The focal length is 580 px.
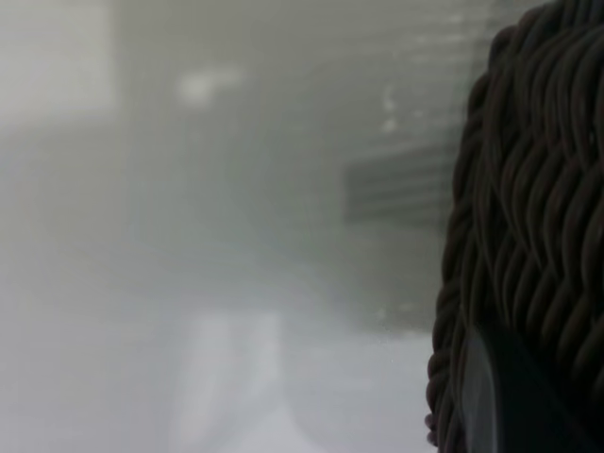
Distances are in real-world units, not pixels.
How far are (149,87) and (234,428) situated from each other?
125 millimetres

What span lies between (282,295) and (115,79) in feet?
0.286

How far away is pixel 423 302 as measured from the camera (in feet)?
0.697

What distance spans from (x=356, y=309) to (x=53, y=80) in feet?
0.399

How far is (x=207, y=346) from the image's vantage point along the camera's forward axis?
201mm

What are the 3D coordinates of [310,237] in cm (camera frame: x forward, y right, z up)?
(19.5, 0.1, -0.1)

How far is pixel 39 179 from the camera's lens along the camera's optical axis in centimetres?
17.3

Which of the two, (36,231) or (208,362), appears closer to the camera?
(36,231)

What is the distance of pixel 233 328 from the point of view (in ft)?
0.659

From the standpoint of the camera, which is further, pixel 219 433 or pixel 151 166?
pixel 219 433

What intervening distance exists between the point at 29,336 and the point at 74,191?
0.050 m

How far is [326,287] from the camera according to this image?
203 millimetres

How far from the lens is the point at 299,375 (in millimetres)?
213

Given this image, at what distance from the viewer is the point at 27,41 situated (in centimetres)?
16.0

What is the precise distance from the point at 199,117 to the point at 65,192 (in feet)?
0.152

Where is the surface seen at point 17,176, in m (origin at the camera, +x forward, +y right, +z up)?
(0.171, -0.085, 0.017)

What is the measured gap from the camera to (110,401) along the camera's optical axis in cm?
19.9

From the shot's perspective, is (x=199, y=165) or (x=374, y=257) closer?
(x=199, y=165)

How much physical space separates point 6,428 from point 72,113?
0.107 metres

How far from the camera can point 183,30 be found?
0.168 meters

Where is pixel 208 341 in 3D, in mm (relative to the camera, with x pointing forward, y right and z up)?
(200, -35, -37)
